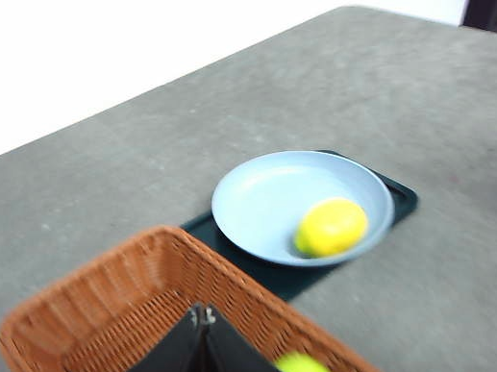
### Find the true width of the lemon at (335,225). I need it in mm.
roughly 79 millimetres

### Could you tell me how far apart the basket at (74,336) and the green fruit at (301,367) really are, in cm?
About 22.5 centimetres apart.

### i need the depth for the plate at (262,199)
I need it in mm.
Depth: 555 millimetres.

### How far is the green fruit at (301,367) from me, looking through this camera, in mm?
Maybe 301 millimetres.

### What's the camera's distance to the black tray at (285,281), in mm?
That's 458 millimetres.

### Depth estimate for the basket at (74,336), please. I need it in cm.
I'd say 42.0 centimetres.

